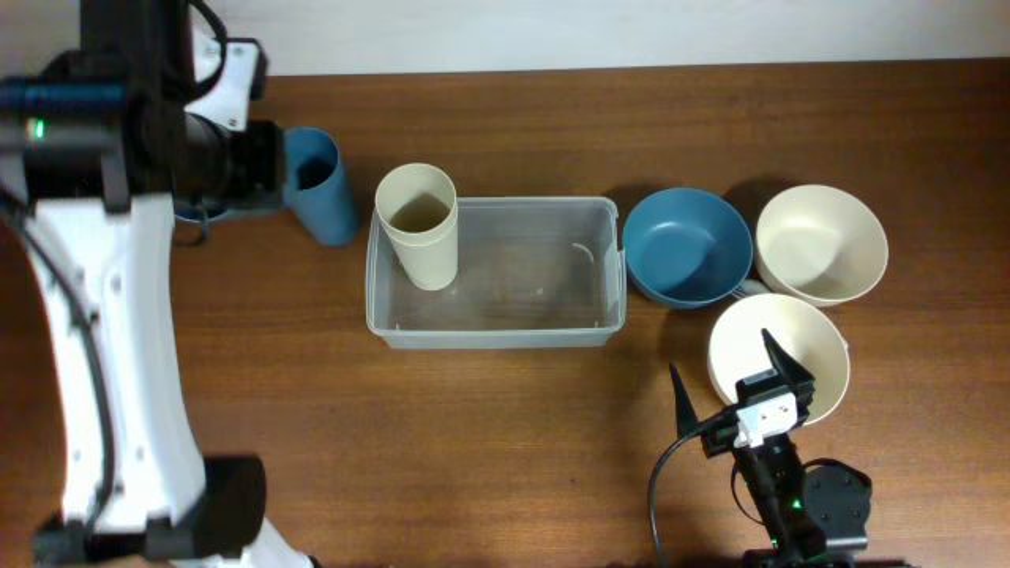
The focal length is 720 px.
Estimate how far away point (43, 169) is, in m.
0.37
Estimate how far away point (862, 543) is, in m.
0.58
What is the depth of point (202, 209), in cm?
54.7
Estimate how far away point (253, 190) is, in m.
0.54
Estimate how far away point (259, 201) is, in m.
0.54
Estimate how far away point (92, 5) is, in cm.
42.1
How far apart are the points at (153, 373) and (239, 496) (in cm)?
11.3
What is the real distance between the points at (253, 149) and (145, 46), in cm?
12.5
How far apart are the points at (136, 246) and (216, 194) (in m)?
0.15
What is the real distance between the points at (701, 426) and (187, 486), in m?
0.47
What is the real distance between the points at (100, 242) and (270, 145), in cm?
18.9
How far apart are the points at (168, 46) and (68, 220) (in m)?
0.14
